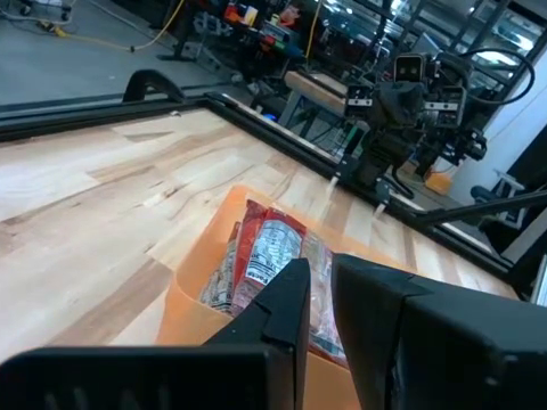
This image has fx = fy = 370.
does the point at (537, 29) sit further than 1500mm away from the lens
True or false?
True
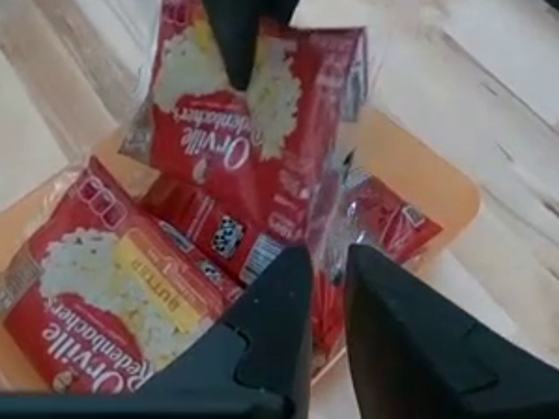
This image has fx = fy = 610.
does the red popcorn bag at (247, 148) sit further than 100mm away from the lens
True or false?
True
